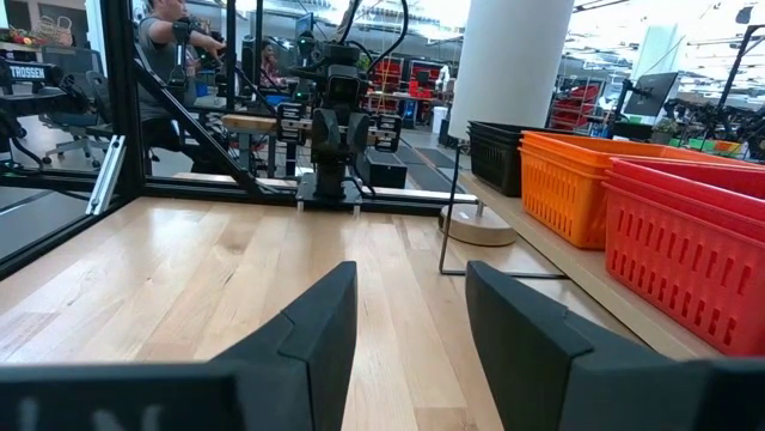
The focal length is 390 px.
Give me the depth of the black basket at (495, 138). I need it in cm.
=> approx. 42.8 cm
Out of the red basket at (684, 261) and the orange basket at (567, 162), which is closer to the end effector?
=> the red basket
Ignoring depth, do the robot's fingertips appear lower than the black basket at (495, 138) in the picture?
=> yes
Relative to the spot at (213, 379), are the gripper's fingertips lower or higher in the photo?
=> higher
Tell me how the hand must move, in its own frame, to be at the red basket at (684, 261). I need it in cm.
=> right: 14.1 cm, then down: 3.3 cm, then forward: 7.6 cm
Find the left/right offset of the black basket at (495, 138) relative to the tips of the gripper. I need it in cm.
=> right: 11.7 cm
